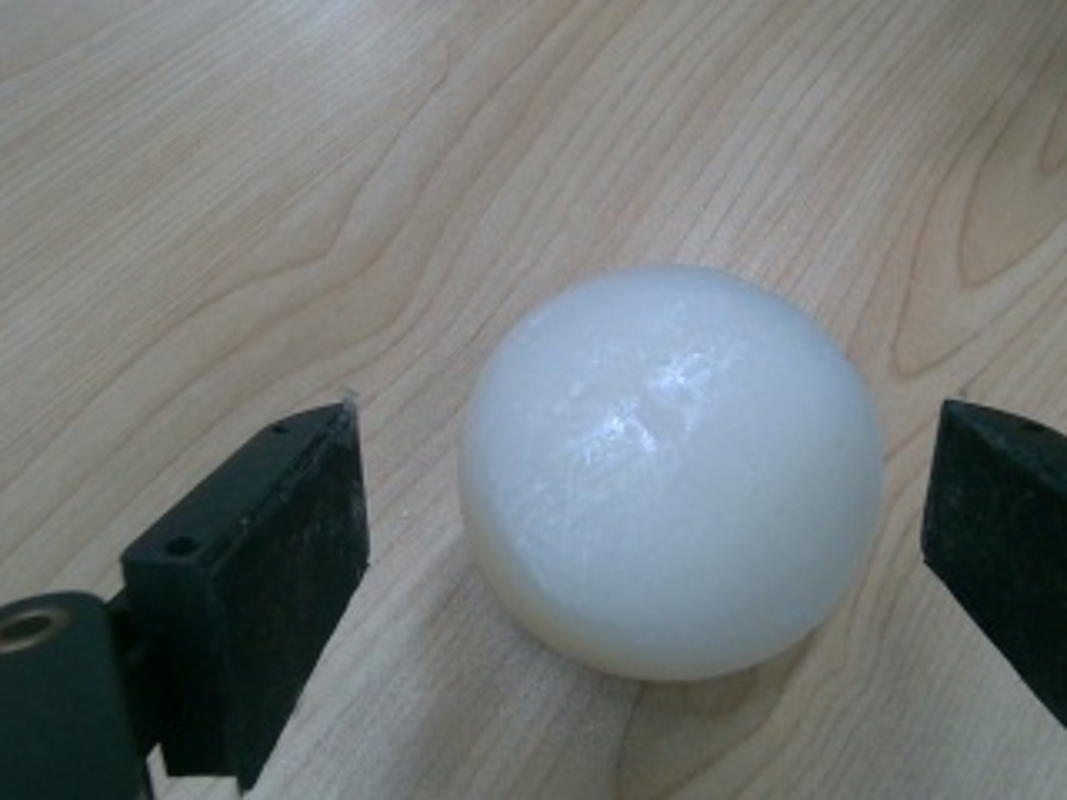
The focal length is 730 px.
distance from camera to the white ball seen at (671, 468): 10.2 centimeters
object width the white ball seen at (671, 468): 6.2 centimeters
